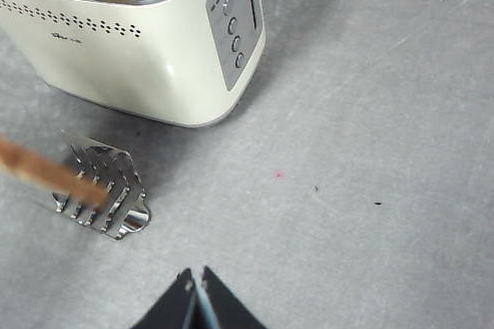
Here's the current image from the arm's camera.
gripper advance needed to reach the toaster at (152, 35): 25.1 cm
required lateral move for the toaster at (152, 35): Left
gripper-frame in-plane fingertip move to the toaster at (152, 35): 3.3 cm left; 5.9 cm up
